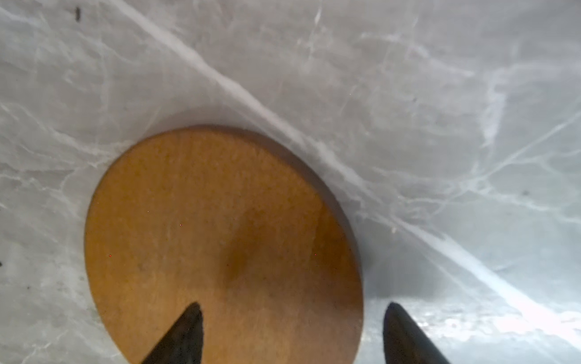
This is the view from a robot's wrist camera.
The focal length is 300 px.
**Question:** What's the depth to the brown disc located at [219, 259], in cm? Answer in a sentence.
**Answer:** The estimated depth of the brown disc located at [219, 259] from the camera is 10.6 cm.

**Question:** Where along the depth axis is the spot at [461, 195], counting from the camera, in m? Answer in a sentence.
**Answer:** Looking through the camera, the spot at [461, 195] is about 0.091 m away.

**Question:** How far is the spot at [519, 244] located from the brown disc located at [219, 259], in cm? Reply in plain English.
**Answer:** Straight-line distance, the spot at [519, 244] to the brown disc located at [219, 259]: 9.4 cm.

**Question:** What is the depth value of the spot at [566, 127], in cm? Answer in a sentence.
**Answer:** From the lens, the spot at [566, 127] is about 8.0 cm away.

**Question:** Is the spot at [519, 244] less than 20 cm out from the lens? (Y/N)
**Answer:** Y

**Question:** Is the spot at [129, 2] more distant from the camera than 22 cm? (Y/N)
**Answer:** N

